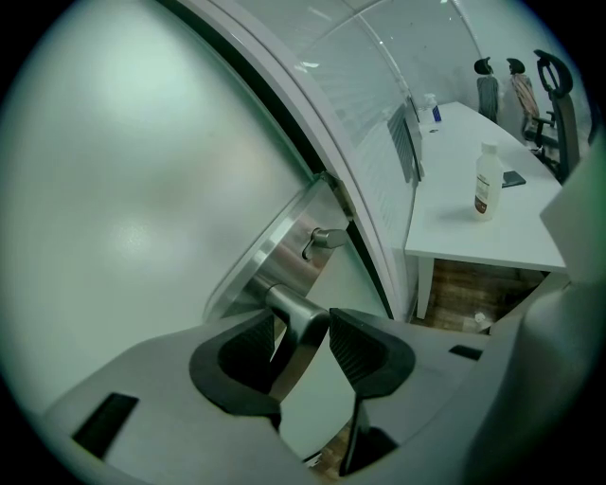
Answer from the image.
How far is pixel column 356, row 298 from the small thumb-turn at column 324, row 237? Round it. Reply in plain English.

The direct distance between pixel column 356, row 298 and the small thumb-turn at column 324, row 237 works out to 0.16 m.

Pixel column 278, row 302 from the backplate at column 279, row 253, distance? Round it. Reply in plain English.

The vector from pixel column 278, row 302 to the backplate at column 279, row 253 has a length of 0.04 m.

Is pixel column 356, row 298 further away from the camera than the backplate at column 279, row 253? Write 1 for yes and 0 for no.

1

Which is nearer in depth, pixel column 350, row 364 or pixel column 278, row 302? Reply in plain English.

Of pixel column 278, row 302 and pixel column 350, row 364, the one nearer the lens is pixel column 350, row 364.

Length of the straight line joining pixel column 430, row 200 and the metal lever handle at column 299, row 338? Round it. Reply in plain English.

The straight-line distance between pixel column 430, row 200 and the metal lever handle at column 299, row 338 is 0.53 m.

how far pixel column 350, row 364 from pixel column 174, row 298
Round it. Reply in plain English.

The Euclidean distance from pixel column 350, row 364 to pixel column 174, row 298 measures 0.12 m.

